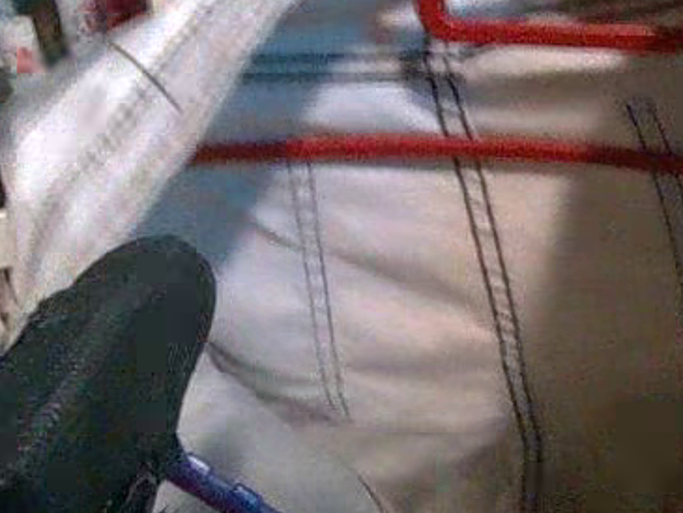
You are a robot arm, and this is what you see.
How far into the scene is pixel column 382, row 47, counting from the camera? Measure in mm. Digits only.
238
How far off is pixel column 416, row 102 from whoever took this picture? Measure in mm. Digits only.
243
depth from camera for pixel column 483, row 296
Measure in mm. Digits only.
260
